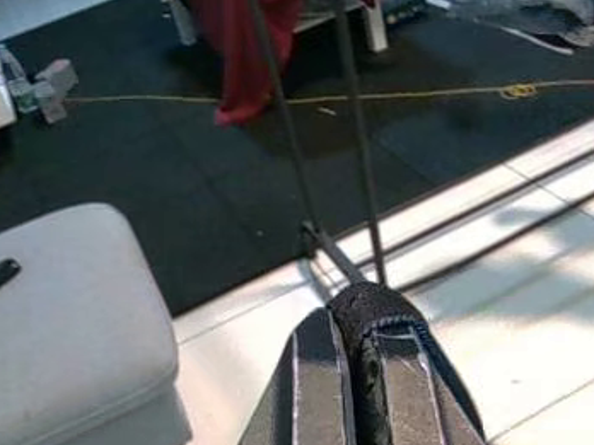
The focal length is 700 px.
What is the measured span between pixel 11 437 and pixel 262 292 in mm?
656

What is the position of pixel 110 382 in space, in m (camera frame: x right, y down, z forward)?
(-0.250, 0.215, 0.917)

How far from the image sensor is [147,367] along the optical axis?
0.93 metres

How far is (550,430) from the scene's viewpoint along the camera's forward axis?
108.5cm

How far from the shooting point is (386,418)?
0.08 metres

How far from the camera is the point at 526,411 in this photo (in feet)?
3.67

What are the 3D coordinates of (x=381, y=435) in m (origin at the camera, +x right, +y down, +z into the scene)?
(0.009, 0.023, 0.075)

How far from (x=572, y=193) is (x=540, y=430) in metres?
0.63

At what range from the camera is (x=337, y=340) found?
0.09 meters

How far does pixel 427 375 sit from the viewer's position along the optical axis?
0.265 ft

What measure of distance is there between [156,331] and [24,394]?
191mm

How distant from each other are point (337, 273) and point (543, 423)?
0.52 metres

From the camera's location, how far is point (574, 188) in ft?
5.03

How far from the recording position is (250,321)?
4.584ft

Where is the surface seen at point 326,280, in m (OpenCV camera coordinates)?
(0.062, 0.121, 1.442)

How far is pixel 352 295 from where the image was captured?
0.332 ft

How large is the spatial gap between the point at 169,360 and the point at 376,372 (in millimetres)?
899
